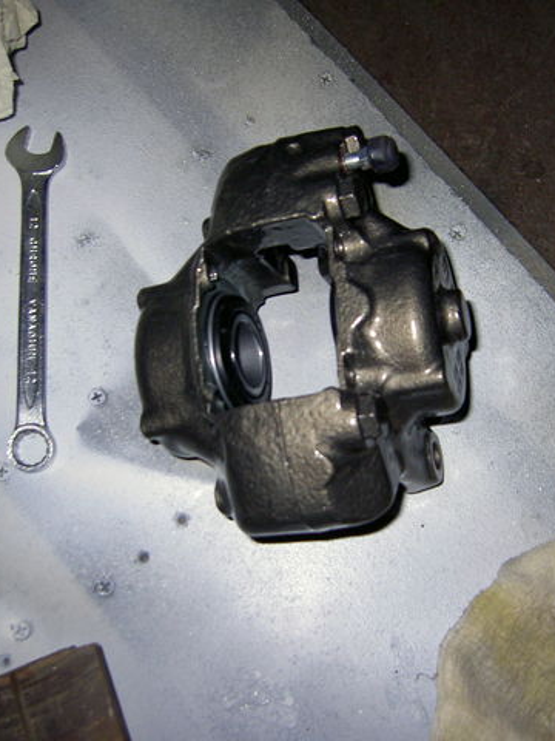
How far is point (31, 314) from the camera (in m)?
0.435
